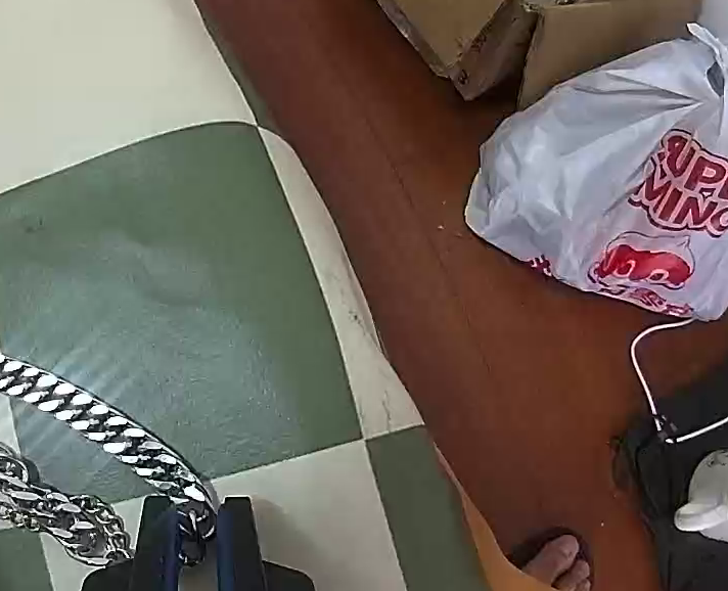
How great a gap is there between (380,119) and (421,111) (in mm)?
47

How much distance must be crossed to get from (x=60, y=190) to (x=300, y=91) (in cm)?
55.7

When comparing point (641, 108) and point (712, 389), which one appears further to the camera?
point (712, 389)

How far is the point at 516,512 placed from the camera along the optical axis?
568 mm

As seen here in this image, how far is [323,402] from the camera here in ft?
0.436

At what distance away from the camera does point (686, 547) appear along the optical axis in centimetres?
56.4

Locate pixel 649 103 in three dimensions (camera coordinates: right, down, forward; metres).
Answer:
(0.251, -0.162, 0.482)

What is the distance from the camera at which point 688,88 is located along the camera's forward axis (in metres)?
0.463

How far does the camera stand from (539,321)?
2.033 ft

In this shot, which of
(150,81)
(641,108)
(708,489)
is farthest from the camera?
(708,489)

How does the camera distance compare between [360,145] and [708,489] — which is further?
[360,145]

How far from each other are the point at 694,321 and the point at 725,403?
0.094 metres

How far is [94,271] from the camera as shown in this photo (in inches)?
5.29

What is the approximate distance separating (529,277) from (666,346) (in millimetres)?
173

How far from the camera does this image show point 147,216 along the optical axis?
139mm

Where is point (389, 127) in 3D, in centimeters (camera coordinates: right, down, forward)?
(3.2, -17.8, 65.9)

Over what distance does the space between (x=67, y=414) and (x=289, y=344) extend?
0.051 m

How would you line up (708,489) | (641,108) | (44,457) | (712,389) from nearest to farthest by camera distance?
(44,457) < (641,108) < (708,489) < (712,389)

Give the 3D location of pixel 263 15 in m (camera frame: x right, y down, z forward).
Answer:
(-0.101, -0.330, 0.685)

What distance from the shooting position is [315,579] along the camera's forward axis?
0.123 metres

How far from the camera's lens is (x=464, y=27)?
537 mm

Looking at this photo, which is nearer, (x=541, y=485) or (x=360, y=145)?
(x=541, y=485)

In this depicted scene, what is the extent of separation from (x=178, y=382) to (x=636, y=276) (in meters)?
0.502
